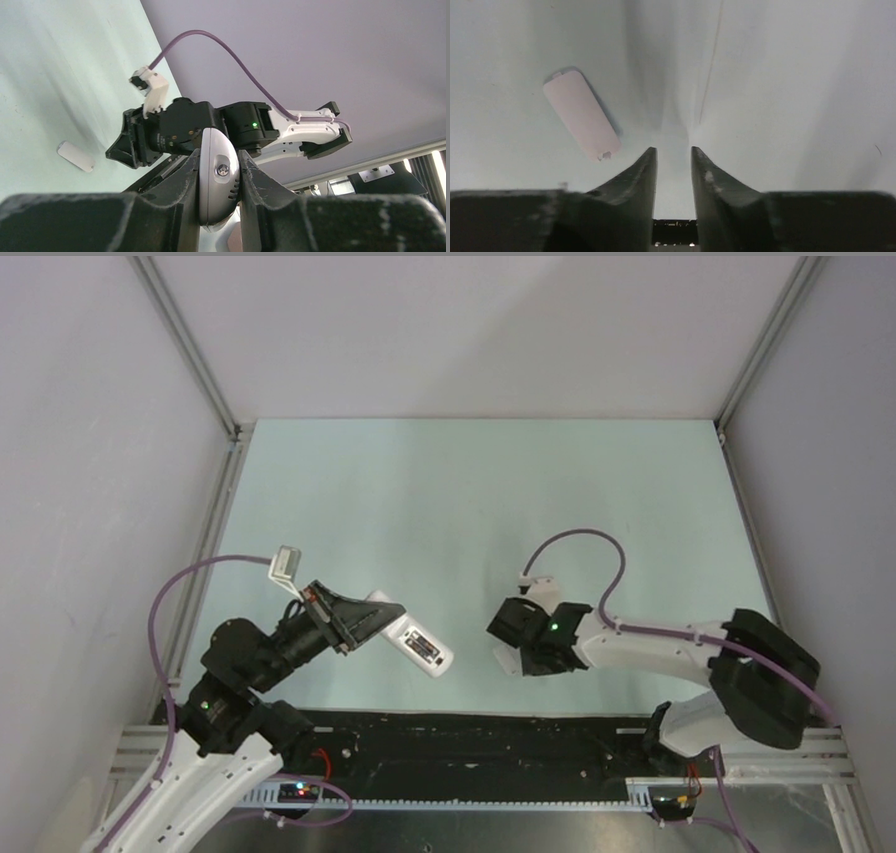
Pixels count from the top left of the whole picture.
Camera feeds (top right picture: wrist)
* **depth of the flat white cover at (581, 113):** 5.9 in
